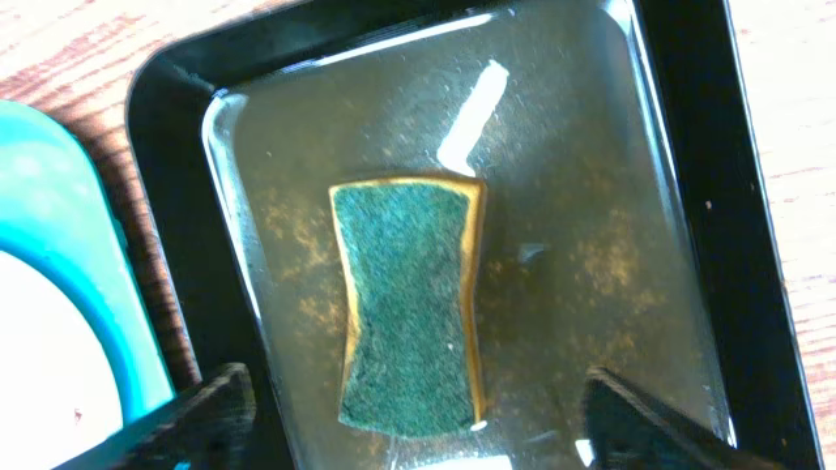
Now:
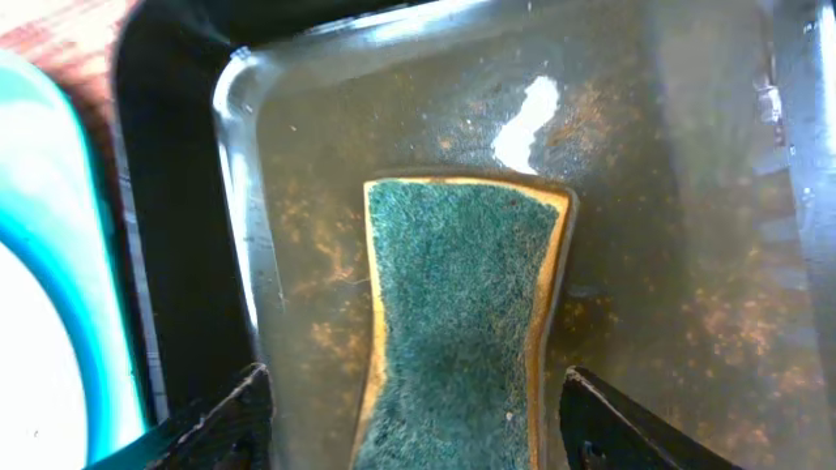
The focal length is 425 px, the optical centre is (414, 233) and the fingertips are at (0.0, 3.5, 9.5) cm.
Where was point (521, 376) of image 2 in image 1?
[457, 317]
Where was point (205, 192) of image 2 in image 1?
[205, 206]
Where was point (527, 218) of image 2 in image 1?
[446, 205]
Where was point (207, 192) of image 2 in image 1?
[206, 206]
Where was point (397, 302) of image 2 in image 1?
[363, 274]
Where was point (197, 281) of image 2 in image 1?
[208, 276]
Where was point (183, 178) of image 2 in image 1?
[187, 196]
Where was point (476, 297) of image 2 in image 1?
[417, 264]
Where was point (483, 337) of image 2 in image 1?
[425, 292]
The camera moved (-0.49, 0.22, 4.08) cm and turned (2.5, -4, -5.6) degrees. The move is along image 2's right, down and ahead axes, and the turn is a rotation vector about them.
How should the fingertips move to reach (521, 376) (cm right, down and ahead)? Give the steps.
Same point in image 1: (457, 317)
Lens distortion: small
Without the rotation = (457, 317) rotated by (-2.5, 4, 5.6) degrees = (478, 343)
Disparity in x = 478 - 521 = -43 px
Pixels from centre = 478 - 414 = 64 px
Depth = (focal length · move right - pixels from centre · move ahead) / disparity = (425 · (-0.49) - 64 · 4.08) / (-43) = (-208.25 - 261.12) / (-43) = -469.37 / (-43) = 10.9 cm
Right of the camera = (x - centre x) · depth / focal length = (521 - 414) · 10.9 / 425 = 2.7 cm
Down from the camera = (y - centre y) · depth / focal length = (376 - 233) · 10.9 / 425 = 3.7 cm
Offset = (right, down, depth) - fingertips = (2.7, 3.7, 10.9) - (0.0, 3.5, 9.5) = (2.7, 0.2, 1.4) cm
Would the fingertips close on that exact spot? maybe
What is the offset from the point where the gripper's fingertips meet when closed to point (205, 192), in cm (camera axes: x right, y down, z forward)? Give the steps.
Same point in image 1: (205, 206)
Lens distortion: small
Without the rotation = (205, 206) rotated by (-2.5, 4, 5.6) degrees = (244, 207)
Disparity in x = 244 - 205 = 39 px
Pixels from centre = 244 - 414 = -170 px
Depth = (focal length · move right - pixels from centre · move ahead) / disparity = (425 · (-0.49) - (-170) · 4.08) / 39 = (-208.25 - (-693.6)) / 39 = 485.35 / 39 = 12.4 cm
Right of the camera = (x - centre x) · depth / focal length = (205 - 414) · 12.4 / 425 = -6.1 cm
Down from the camera = (y - centre y) · depth / focal length = (192 - 233) · 12.4 / 425 = -1.2 cm
Offset = (right, down, depth) - fingertips = (-6.1, -1.2, 12.4) - (0.0, 3.5, 9.5) = (-6.1, -4.7, 2.9) cm
Would the fingertips close on that exact spot? no
